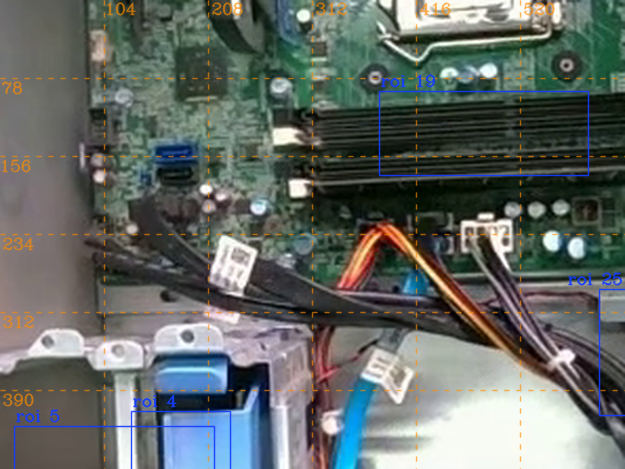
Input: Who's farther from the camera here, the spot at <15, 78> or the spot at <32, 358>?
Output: The spot at <15, 78>.
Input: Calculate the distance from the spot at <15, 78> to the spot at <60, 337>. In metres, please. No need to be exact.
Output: About 0.13 metres.
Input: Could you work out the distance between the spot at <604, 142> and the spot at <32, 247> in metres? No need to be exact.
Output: About 0.22 metres.
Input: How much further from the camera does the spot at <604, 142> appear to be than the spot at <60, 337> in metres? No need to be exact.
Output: About 0.12 metres.
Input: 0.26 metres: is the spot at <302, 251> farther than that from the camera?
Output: Yes.
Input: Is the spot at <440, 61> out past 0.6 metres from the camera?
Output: No.
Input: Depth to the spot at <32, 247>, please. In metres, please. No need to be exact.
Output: About 0.30 metres.
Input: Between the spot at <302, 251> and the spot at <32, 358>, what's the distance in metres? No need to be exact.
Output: About 0.15 metres.
